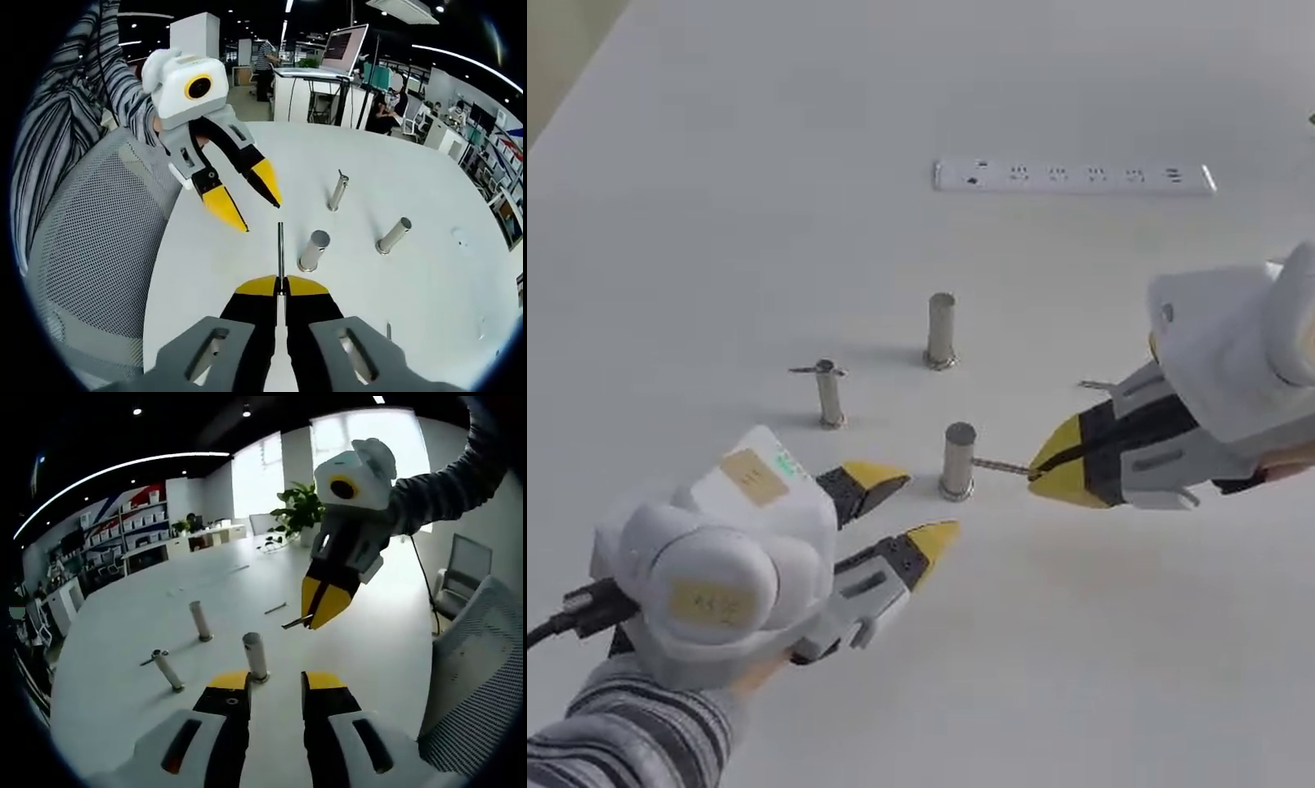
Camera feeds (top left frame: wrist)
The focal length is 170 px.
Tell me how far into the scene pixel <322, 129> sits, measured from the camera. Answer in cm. Somewhere near 49 cm.
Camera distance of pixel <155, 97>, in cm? Maybe 12 cm.
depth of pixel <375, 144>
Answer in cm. It's roughly 46 cm from the lens.
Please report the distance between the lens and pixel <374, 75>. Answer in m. Somewhere near 1.14 m.
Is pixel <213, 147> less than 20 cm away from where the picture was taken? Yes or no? no
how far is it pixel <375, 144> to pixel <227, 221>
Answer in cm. 52 cm
